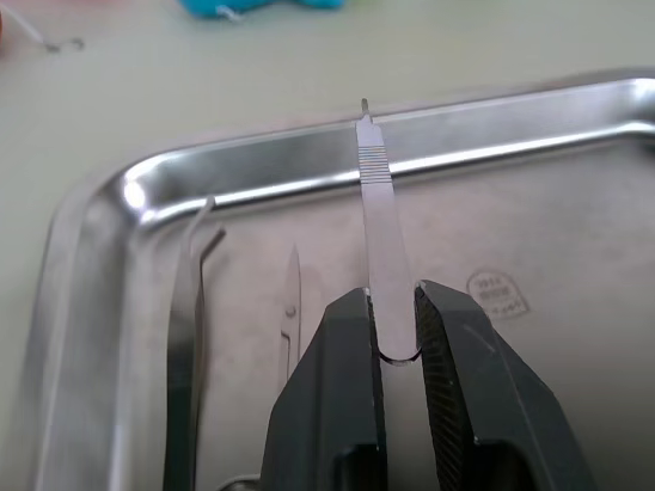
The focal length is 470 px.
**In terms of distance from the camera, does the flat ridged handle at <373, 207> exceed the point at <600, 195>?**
no

